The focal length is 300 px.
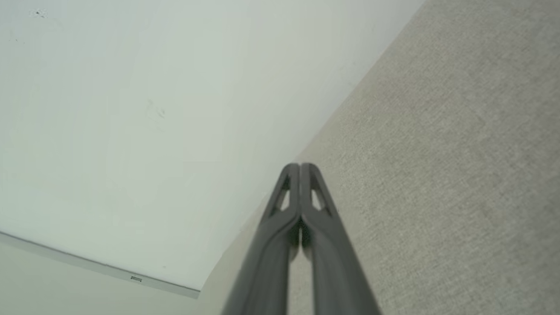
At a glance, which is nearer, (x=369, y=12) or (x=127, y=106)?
(x=369, y=12)

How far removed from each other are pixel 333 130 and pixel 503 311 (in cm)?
29.5

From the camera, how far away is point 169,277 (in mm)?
1056

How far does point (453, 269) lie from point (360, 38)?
0.47 meters

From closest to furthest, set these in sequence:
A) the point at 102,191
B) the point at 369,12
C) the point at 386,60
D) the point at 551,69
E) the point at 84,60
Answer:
the point at 551,69 < the point at 386,60 < the point at 369,12 < the point at 84,60 < the point at 102,191

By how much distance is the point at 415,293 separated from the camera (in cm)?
17.9

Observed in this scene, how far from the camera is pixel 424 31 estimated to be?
299 millimetres

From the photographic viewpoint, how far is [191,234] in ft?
2.97

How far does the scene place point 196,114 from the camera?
66.0 cm

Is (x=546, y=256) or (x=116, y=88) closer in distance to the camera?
(x=546, y=256)

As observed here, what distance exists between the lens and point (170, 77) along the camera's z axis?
2.007 ft

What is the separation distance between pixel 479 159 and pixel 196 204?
0.75 metres

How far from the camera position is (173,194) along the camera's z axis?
809mm

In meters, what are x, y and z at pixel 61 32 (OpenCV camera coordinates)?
(-0.402, -0.231, 0.559)

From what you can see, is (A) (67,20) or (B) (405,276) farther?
(A) (67,20)

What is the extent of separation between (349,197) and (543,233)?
0.545 feet

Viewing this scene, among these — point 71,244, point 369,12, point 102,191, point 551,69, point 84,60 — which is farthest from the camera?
point 71,244

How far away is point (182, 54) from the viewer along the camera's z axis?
583mm

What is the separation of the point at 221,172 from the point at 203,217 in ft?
0.60

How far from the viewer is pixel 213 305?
1.808 feet

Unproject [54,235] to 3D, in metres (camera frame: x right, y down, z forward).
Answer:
(-0.699, 0.242, 0.945)

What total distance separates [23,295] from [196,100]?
2.632 ft

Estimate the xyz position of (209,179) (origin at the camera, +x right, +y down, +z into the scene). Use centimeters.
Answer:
(-17.8, 5.5, 76.9)
